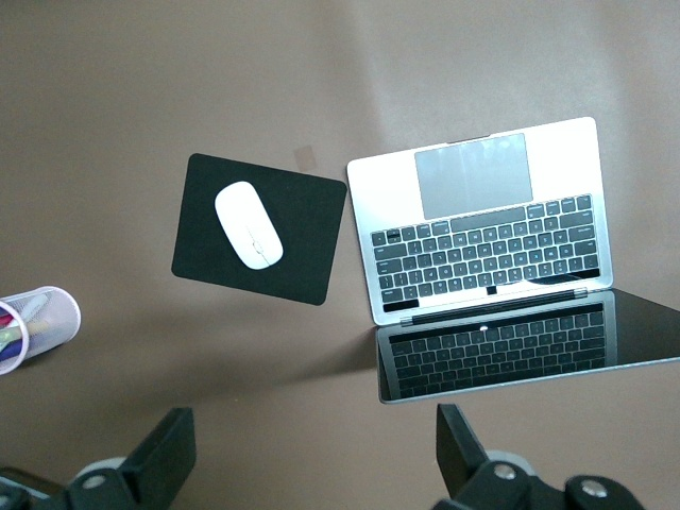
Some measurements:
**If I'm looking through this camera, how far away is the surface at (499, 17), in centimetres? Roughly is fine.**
49cm

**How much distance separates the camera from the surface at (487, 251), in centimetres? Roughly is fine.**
51cm

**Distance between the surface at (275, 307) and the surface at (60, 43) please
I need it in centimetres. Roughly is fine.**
43cm

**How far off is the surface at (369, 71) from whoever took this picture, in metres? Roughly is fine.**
0.50m

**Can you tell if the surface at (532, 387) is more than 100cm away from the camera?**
no

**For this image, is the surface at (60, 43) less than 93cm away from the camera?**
yes

